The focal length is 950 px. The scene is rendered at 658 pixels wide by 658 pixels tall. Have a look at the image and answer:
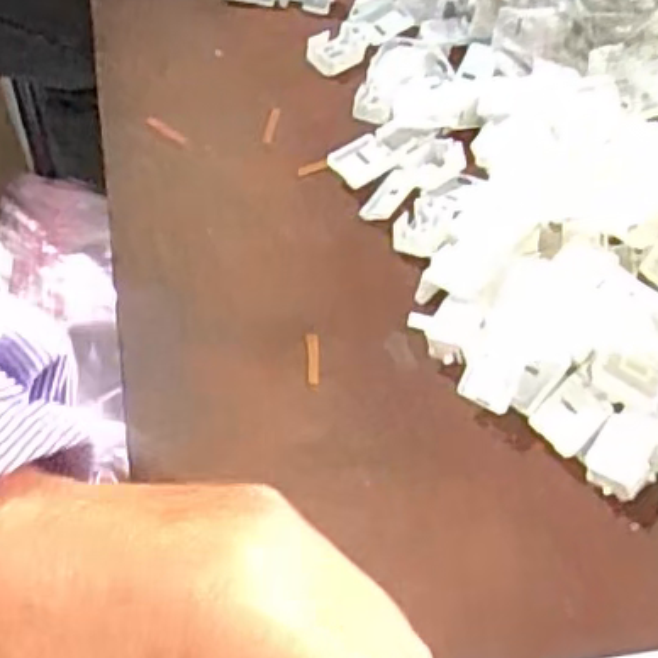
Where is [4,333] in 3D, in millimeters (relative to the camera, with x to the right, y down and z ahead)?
(-90, 1, 259)

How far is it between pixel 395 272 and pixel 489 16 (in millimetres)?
145

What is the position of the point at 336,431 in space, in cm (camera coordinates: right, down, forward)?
(0.2, 3.8, 36.2)

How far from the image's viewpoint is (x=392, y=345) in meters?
0.386

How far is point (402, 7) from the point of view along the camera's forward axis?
1.584ft

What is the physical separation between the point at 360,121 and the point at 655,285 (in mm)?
153

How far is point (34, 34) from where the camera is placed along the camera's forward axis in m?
0.774

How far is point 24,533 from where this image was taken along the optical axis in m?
0.215

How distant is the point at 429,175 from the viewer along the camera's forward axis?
16.62 inches

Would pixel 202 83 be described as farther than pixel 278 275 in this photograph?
Yes

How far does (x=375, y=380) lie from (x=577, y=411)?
76 mm

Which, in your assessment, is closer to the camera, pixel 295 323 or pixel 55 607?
pixel 55 607

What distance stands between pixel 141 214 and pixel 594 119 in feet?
0.637

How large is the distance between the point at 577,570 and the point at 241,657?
188 mm

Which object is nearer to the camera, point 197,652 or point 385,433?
point 197,652

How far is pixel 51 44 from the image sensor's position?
0.786 meters

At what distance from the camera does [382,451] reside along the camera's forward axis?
36.1 centimetres

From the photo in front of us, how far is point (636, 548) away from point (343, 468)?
0.108 meters

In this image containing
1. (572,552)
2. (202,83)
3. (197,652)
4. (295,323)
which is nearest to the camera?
(197,652)

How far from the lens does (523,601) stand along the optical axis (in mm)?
335

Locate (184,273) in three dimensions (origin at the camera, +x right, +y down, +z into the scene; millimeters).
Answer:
(-60, -23, 389)

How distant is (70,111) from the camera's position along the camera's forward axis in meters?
0.855

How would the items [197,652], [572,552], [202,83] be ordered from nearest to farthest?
[197,652], [572,552], [202,83]
